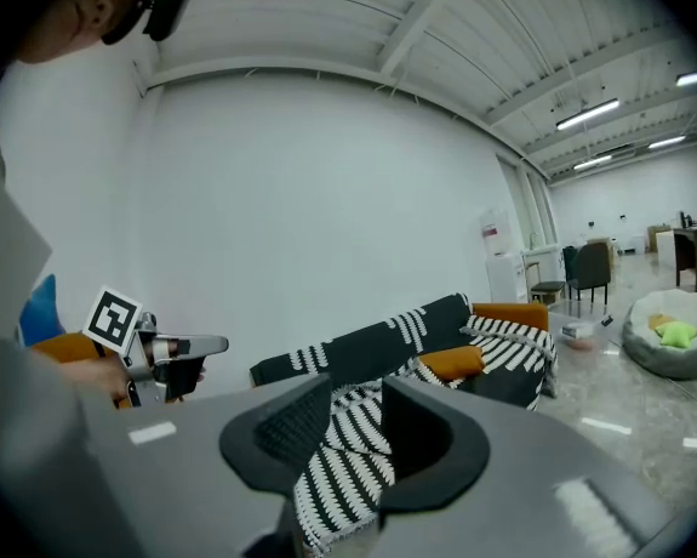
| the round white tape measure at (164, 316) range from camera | Not in view |
| point-to-point distance the spot at pixel (372, 345)–the spot at pixel (377, 300) | 28.1 cm |
